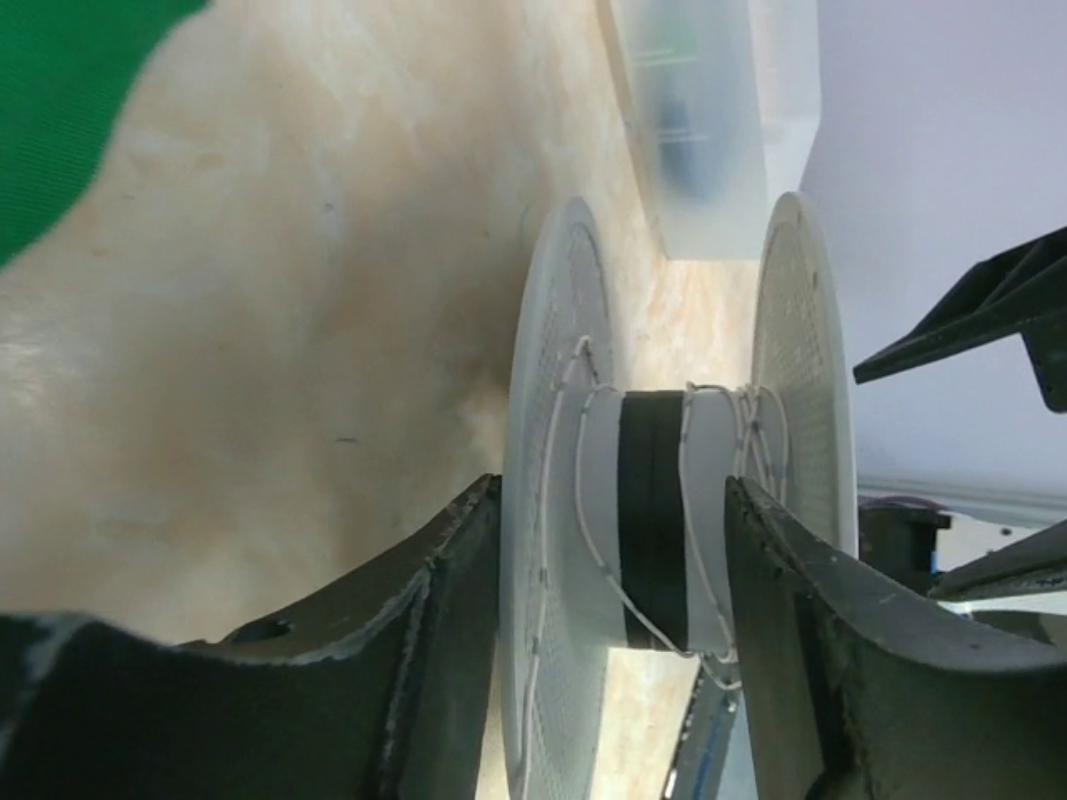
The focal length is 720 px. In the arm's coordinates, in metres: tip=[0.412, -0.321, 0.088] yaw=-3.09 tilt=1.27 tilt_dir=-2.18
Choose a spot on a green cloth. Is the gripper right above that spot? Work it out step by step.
Green cloth: pixel (19, 67)
Going straight down, the gripper lands at: (539, 487)
Gap right in the picture ≈ -0.091 m
Gap up in the picture ≈ 0.058 m
Picture right, in the arm's axes = (cos(yaw), sin(yaw)) = (cos(-3.09), sin(-3.09)) = (-0.999, -0.052)
Picture up, in the arm's axes = (-sin(yaw), cos(yaw)) = (0.052, -0.999)
Move = gap right × picture right + gap up × picture up = -0.091 × (-0.999, -0.052) + 0.058 × (0.052, -0.999) = (0.094, -0.053) m
Target = tip + move = (0.412, -0.321) + (0.094, -0.053) = (0.506, -0.374) m
Distance to move = √(0.094² + (-0.053)²) = 0.108 m
Lined up (within 0.02 m)? 0.108 ≥ 0.02, so no
